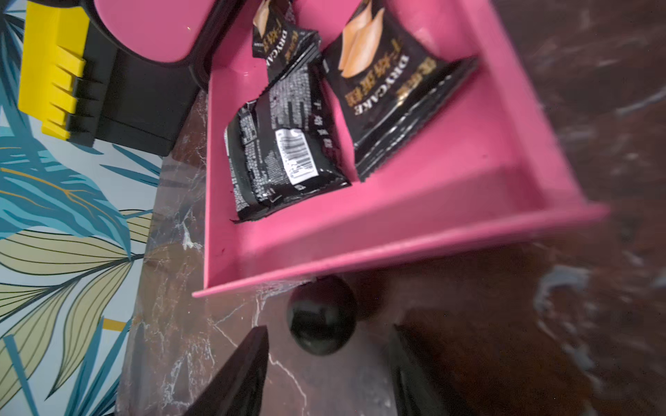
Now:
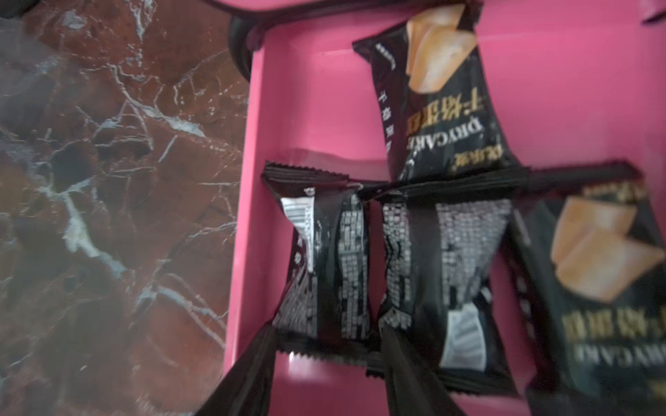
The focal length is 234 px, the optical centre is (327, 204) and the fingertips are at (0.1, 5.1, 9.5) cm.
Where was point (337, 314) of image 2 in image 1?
[248, 178]
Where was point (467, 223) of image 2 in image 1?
[282, 82]
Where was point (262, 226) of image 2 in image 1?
[217, 168]
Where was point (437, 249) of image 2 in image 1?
[269, 103]
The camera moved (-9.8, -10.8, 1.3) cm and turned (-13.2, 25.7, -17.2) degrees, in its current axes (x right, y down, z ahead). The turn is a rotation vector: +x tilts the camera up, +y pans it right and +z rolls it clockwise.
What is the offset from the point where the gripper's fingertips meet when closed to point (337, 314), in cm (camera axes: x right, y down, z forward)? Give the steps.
Match in image 1: (248, 178)
Lens distortion: small
Without the rotation = (248, 178) rotated by (13.2, -25.7, 17.2) degrees = (114, 50)
Disparity in y = 50 − 314 = -264 px
Pixels from centre = 50 − 204 = -154 px
Depth = (focal length × move down − pixels from centre × move ahead) / disparity = (234 × (-10.8) − (-154) × 1.3) / (-264) = (-2527.2 − (-200.2)) / (-264) = -2327 / (-264) = 8.8 cm
Right of the camera ≈ 0.4 cm
Down from the camera ≈ 3.9 cm
Offset = (right, down, depth) − fingertips = (0.4, 3.9, 8.8) − (0.1, 5.1, 9.5) = (0.3, -1.2, -0.7) cm
Between the fingers? maybe
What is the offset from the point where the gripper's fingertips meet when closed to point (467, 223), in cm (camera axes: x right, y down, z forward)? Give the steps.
Match in image 1: (282, 82)
Lens distortion: small
Without the rotation = (282, 82) rotated by (13.2, -25.7, 17.2) degrees = (201, -64)
Disparity in y = -64 − 223 = -287 px
Pixels from centre = -64 − 204 = -268 px
Depth = (focal length × move down − pixels from centre × move ahead) / disparity = (234 × (-10.8) − (-268) × 1.3) / (-287) = (-2527.2 − (-348.4)) / (-287) = -2178.8 / (-287) = 7.6 cm
Right of the camera = (x − centre x) × depth / focal length = (467 − 327) × 7.6 / 234 = 4.5 cm
Down from the camera = (y − centre y) × depth / focal length = (223 − 204) × 7.6 / 234 = 0.6 cm
Offset = (right, down, depth) − fingertips = (4.5, 0.6, 7.6) − (0.1, 5.1, 9.5) = (4.4, -4.5, -1.9) cm
Between the fingers? no
